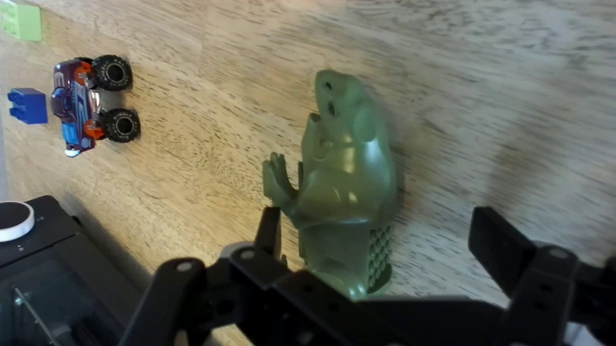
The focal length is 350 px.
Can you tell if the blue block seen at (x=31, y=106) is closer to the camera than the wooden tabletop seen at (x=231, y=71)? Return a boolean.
false

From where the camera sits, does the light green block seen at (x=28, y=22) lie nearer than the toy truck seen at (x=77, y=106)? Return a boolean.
false

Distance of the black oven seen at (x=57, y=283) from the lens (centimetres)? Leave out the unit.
32.0

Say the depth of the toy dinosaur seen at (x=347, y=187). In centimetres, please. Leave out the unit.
15.1

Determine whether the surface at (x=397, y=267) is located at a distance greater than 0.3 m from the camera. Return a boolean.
false

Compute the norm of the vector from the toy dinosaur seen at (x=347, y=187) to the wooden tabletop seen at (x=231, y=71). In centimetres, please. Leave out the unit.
12.3

